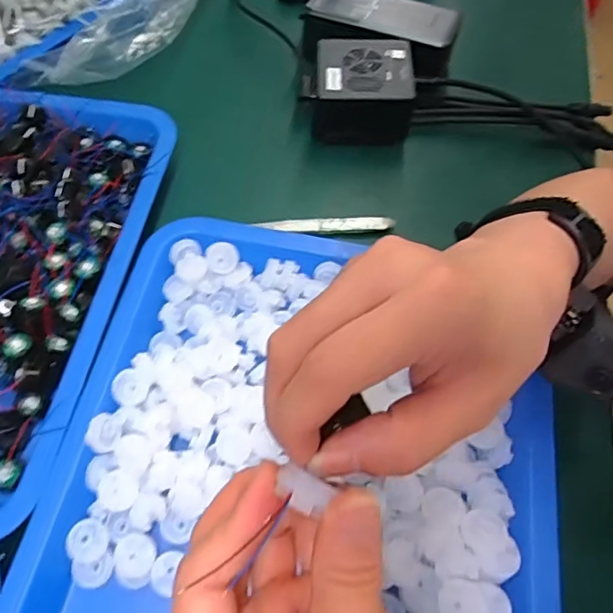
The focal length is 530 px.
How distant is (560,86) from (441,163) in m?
0.463

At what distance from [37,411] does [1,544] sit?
7.7cm

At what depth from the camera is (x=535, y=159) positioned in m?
0.468

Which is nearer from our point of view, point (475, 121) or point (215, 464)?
point (215, 464)

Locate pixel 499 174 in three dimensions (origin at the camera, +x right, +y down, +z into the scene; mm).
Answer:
(163, -115, 477)

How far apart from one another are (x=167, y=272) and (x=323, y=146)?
18.3 centimetres

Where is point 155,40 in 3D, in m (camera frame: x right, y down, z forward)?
(-0.138, -0.242, 0.462)

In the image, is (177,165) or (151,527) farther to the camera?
(177,165)

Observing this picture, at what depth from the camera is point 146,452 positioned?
0.974ft

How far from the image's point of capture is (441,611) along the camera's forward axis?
27.1 cm

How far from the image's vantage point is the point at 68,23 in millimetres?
456

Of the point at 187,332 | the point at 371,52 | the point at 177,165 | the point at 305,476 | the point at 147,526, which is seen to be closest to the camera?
the point at 305,476

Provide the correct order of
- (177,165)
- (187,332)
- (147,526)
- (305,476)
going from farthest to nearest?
(177,165) → (187,332) → (147,526) → (305,476)

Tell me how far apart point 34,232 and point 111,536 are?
0.196 m

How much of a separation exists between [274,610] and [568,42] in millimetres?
832

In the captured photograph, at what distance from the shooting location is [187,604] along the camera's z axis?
0.530ft

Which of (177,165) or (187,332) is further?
(177,165)

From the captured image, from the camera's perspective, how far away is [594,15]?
1847 millimetres

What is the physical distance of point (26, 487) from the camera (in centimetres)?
28.1

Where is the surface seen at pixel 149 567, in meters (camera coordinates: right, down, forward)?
(-0.084, 0.136, 0.281)

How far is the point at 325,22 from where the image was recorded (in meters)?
0.451

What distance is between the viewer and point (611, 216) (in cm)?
32.1
